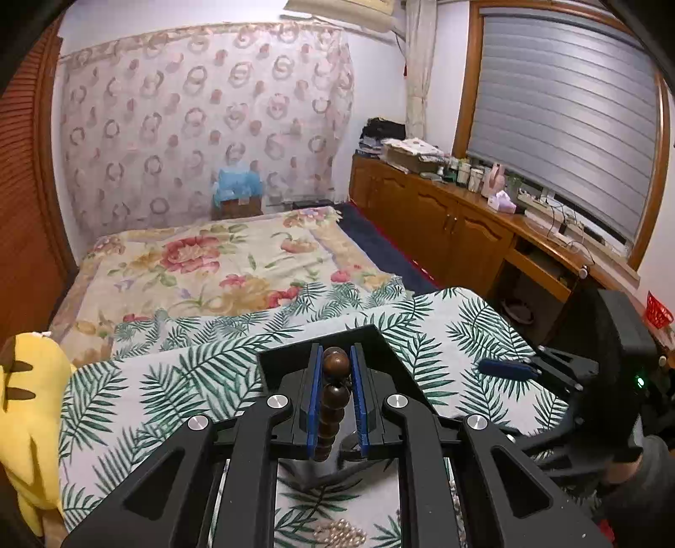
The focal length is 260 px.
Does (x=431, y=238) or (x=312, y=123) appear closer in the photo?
(x=431, y=238)

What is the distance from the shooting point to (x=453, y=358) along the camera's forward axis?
0.316 meters

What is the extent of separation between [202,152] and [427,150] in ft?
5.195

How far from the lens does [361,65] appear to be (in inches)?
61.16

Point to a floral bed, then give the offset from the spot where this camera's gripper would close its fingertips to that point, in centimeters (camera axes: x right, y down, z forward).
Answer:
(203,257), offset (-54.0, -15.3, 81.3)

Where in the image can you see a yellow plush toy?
[30, 422]

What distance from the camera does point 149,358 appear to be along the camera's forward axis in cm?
25.3

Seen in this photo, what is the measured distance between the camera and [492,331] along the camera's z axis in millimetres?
364

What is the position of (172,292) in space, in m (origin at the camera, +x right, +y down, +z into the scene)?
(-0.558, 0.018, 0.754)

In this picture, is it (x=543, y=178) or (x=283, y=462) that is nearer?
(x=283, y=462)

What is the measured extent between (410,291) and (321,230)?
555 mm

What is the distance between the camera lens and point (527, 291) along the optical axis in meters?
1.278

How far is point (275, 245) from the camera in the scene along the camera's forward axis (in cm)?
107.7

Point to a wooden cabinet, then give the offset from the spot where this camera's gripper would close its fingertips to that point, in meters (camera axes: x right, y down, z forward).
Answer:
(443, 219), offset (0.633, -0.435, 1.288)

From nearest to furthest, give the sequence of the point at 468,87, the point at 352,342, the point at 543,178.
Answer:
the point at 352,342
the point at 543,178
the point at 468,87

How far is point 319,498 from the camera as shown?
0.171m

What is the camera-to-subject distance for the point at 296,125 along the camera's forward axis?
5.535 feet

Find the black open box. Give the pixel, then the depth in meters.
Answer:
(378, 339), 0.265 meters

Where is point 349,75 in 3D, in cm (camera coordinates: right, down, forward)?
(9.5, -169.7, 157.1)

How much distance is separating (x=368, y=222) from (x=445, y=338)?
3.460ft

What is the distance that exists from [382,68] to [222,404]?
248.6 cm
